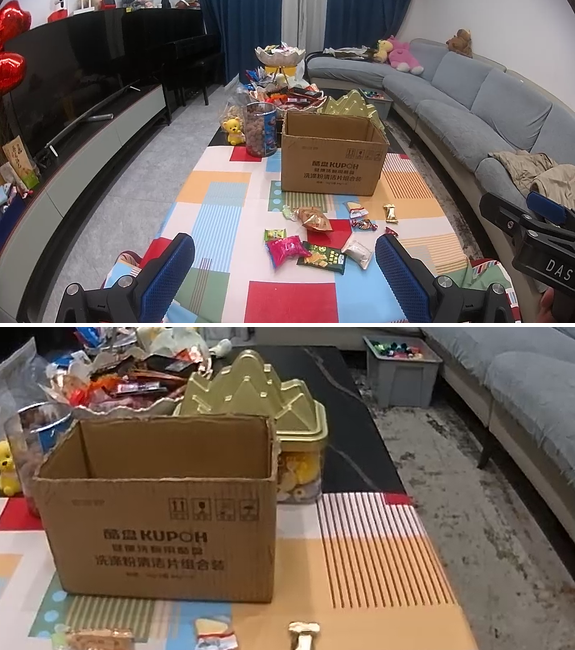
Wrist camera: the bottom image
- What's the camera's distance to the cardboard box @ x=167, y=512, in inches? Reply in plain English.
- The range from the camera to the cardboard box @ x=167, y=512 is 17.9 inches.
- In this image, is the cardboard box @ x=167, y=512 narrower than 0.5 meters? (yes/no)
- Yes.
